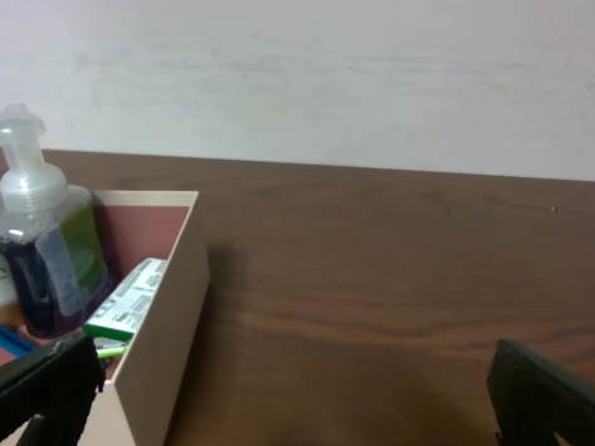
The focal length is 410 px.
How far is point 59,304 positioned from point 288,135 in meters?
0.39

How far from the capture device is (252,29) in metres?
0.53

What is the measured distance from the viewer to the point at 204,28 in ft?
1.77

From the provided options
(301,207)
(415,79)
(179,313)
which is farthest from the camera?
(415,79)

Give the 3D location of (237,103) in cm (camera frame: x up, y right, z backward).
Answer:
(17.2, -8.7, -58.6)

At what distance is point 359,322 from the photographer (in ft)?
1.11

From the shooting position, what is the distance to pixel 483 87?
0.53 metres

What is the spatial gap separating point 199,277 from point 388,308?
0.529ft

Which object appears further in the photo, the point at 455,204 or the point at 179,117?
the point at 179,117

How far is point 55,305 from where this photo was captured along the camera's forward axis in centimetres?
29.9

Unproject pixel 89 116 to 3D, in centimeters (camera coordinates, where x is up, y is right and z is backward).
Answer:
(16.9, -32.8, -63.3)

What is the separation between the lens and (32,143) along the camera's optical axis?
10.38 inches

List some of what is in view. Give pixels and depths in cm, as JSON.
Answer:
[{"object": "container", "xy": [161, 361], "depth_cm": 23.9}]

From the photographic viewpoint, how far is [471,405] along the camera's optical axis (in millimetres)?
273

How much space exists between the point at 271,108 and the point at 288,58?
74 millimetres

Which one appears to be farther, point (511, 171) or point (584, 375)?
point (511, 171)

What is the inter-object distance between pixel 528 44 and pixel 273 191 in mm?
361

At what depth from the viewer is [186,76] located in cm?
57.6
